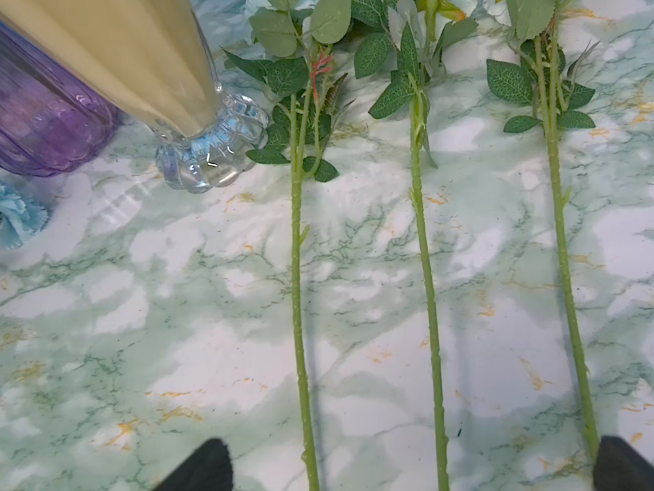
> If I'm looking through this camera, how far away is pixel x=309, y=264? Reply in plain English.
The z-distance from the camera to pixel x=309, y=264 is 27.6 centimeters.
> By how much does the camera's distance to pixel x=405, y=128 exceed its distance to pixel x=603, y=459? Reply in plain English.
In this image, pixel x=405, y=128 is behind pixel x=603, y=459 by roughly 14.2 centimeters.
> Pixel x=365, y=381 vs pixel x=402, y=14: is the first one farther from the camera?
No
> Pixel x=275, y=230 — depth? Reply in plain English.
Relative to the camera, pixel x=275, y=230 sits at a depth of 29.7 centimeters.
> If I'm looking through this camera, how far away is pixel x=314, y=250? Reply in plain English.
The z-distance from the camera to pixel x=314, y=250 is 28.0 centimeters.
